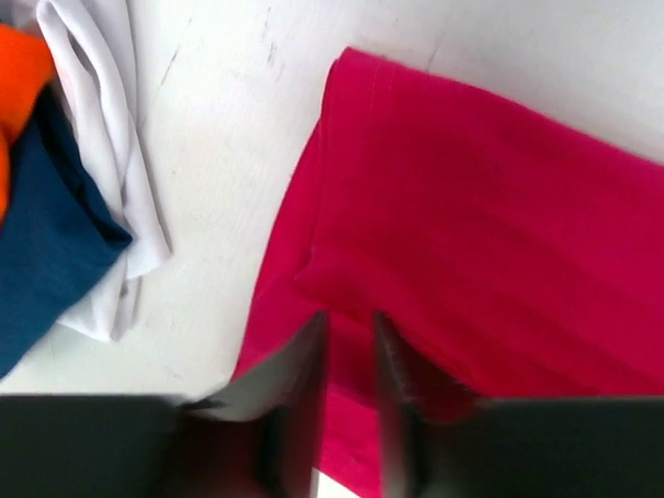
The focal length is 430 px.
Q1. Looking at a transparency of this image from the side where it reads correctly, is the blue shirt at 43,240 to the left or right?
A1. left

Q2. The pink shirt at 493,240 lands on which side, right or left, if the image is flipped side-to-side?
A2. left

